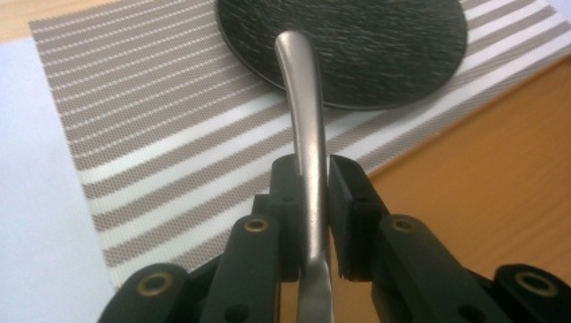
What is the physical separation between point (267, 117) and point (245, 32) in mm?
71

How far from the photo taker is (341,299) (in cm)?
16.7

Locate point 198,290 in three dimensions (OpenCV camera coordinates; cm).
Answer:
(-1.9, 2.9, 6.5)

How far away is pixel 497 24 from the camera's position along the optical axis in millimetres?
281

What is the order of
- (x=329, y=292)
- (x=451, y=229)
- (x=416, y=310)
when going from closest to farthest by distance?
1. (x=416, y=310)
2. (x=329, y=292)
3. (x=451, y=229)

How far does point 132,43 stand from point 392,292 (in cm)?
26.0

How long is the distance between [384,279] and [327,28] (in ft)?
0.73

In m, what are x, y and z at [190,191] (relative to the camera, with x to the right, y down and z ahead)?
(-0.061, 0.019, 0.189)

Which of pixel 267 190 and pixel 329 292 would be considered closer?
pixel 329 292

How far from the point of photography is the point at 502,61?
261mm

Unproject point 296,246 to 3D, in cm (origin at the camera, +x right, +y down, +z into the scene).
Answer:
(0.3, 2.2, 7.6)

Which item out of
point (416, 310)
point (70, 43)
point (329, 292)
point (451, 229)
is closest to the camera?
point (416, 310)

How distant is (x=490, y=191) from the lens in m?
0.20

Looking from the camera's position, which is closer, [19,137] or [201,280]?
[201,280]

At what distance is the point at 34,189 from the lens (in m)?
0.18

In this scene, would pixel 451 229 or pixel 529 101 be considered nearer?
pixel 451 229

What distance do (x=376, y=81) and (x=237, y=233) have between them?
19.0 cm

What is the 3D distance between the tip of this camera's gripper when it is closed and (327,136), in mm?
106

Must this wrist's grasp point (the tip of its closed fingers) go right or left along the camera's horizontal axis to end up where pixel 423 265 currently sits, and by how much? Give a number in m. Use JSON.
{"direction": "right", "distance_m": 0.017}

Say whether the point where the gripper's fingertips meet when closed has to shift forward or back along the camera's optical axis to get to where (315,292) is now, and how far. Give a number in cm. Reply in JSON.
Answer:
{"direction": "back", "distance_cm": 2.9}

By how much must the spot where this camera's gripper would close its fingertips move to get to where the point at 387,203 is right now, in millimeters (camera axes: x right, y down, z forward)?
(57, 20, 78)

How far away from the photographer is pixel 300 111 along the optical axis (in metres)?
0.10

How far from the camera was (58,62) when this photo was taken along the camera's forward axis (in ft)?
0.73

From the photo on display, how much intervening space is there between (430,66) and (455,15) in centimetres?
6.4

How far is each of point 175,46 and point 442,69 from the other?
0.21 m

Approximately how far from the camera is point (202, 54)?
23.8 centimetres

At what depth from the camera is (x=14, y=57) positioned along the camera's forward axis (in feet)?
0.73
